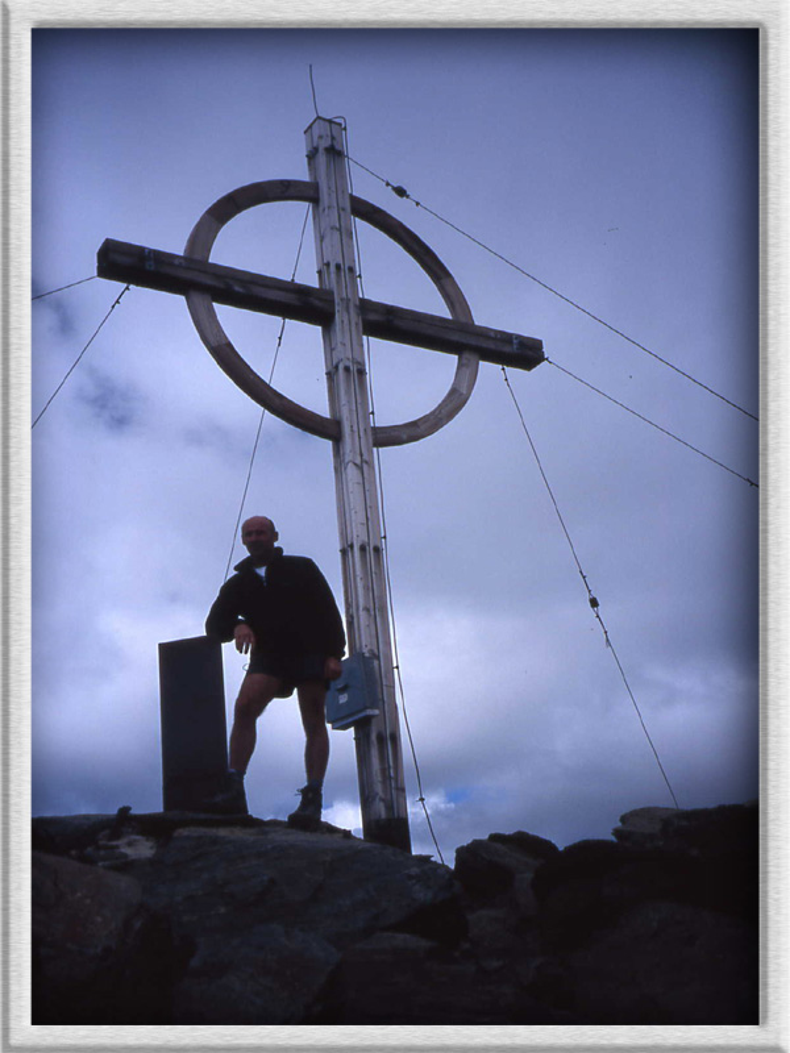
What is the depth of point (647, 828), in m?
5.79
